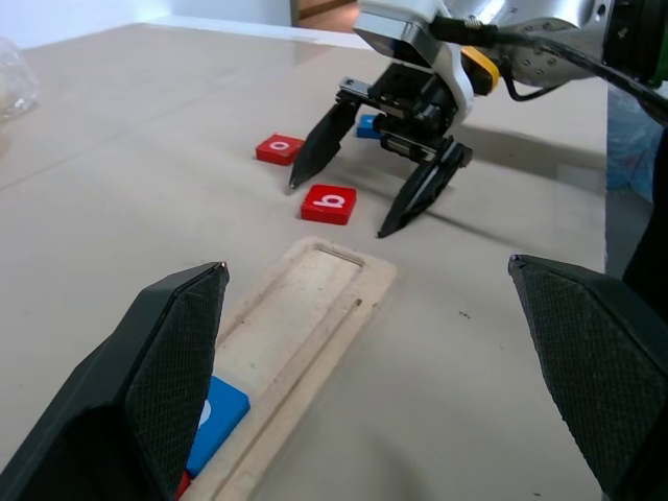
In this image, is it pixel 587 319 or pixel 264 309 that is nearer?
pixel 587 319

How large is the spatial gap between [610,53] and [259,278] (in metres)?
0.262

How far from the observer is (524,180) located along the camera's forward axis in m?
0.298

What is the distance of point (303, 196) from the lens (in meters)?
0.283

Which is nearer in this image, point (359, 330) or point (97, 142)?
point (359, 330)

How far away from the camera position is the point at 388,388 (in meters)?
0.169

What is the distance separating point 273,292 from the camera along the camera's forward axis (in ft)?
0.692

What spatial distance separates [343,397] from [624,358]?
0.120 m

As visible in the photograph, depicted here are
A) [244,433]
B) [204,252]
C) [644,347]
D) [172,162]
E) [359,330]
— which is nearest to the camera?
[644,347]

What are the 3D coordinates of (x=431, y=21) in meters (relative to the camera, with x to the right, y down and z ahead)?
(0.050, -0.122, 0.214)

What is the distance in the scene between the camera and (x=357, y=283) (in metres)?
0.214

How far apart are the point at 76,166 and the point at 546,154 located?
1.238 feet

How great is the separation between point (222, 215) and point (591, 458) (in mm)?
238

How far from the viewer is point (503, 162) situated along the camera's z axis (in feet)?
1.042

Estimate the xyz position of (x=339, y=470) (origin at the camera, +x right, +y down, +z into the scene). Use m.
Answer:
(0.001, 0.078, 0.144)

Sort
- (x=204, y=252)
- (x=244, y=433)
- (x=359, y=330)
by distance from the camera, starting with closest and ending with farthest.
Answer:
1. (x=244, y=433)
2. (x=359, y=330)
3. (x=204, y=252)

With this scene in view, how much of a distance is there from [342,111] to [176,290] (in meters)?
0.242

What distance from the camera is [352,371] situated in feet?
0.578

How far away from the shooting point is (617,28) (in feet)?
0.820

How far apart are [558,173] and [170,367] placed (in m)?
0.317

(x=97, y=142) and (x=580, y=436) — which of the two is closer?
(x=580, y=436)

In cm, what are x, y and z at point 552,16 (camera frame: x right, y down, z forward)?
(14.0, -15.4, 26.2)

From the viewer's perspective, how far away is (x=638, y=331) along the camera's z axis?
0.205ft
